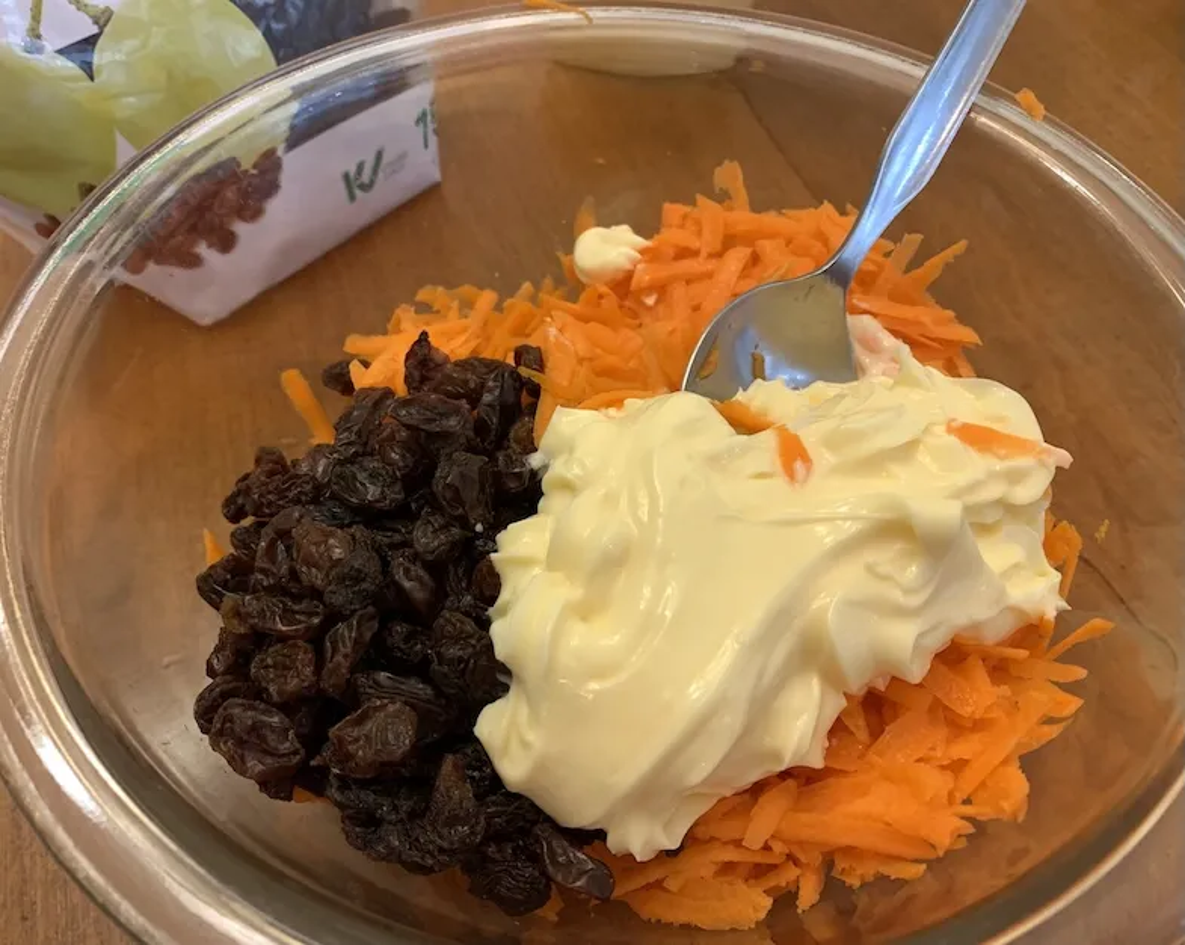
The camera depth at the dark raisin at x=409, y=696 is 264 mm.
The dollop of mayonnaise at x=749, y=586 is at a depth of 255 mm.
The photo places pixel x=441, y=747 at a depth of 272 mm.
